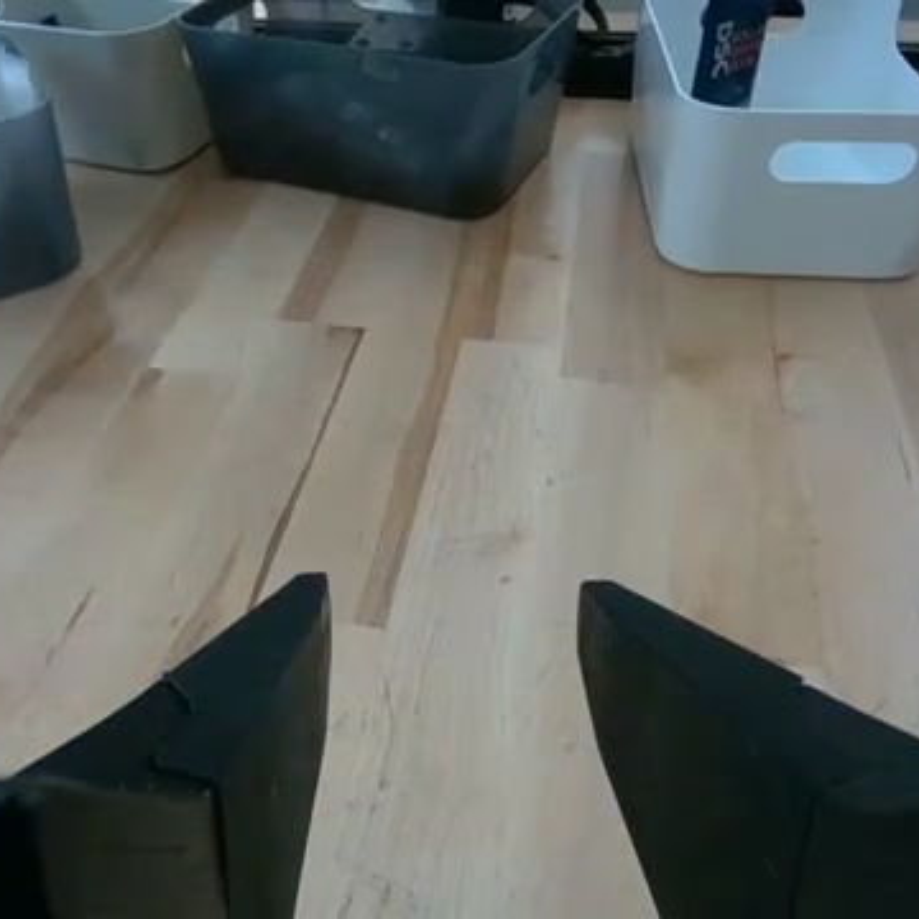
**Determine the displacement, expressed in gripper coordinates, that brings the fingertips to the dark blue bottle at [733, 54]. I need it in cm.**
Right: 15.6 cm, up: 10.6 cm, forward: 33.6 cm

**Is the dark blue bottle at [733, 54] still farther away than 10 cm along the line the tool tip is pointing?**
Yep

